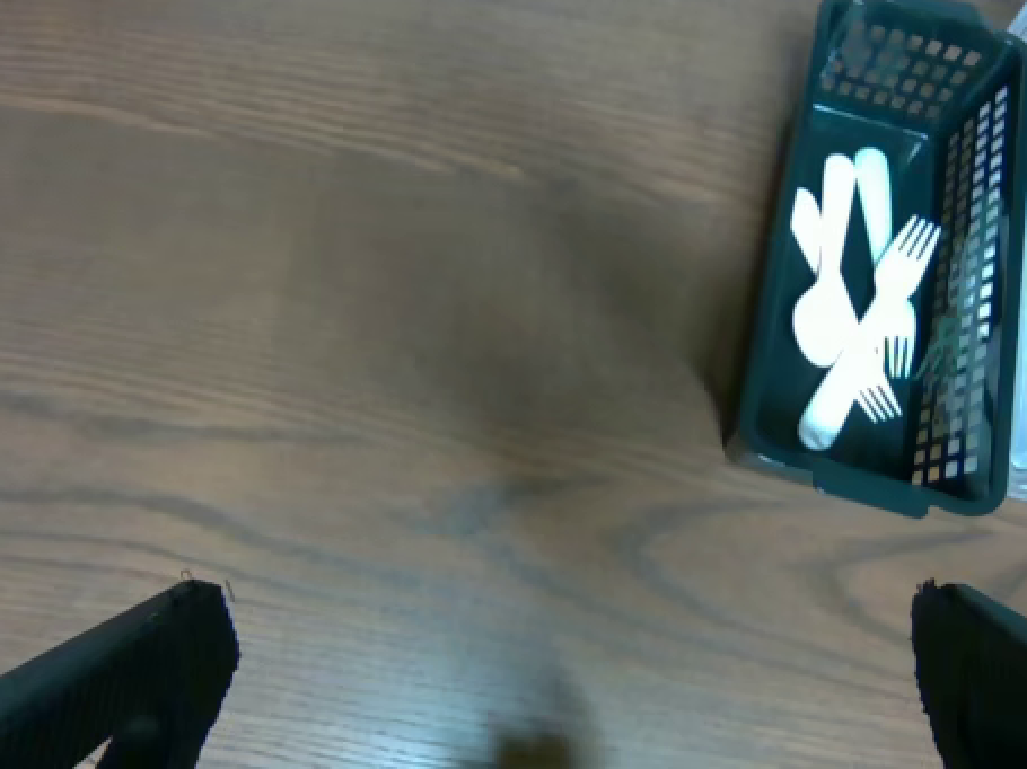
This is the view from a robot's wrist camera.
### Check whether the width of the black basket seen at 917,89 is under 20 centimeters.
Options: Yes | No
Yes

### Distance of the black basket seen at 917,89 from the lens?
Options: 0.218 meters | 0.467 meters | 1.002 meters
0.467 meters

